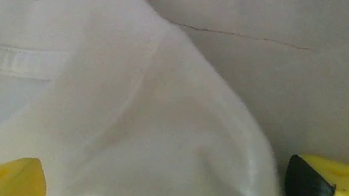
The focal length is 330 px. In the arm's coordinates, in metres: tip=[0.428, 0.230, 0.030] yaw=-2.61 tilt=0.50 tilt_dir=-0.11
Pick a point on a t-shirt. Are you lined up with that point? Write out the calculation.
T-shirt: at (148, 134)
Where the gripper would land: (166, 172)
Offset right in the picture ≈ -0.007 m
Offset up in the picture ≈ 0.009 m
Picture right, in the arm's axes = (cos(yaw), sin(yaw)) = (cos(-2.61), sin(-2.61)) = (-0.862, -0.507)
Picture up, in the arm's axes = (-sin(yaw), cos(yaw)) = (0.507, -0.862)
Move = offset right × picture right + offset up × picture up = -0.007 × (-0.862, -0.507) + 0.009 × (0.507, -0.862) = (0.011, -0.004) m
Target = tip + move = (0.428, 0.230) + (0.011, -0.004) = (0.439, 0.226) m
Distance to move = √(0.011² + (-0.004)²) = 0.012 m
Lined up (within 0.02 m)? 0.012 < 0.02, so yes
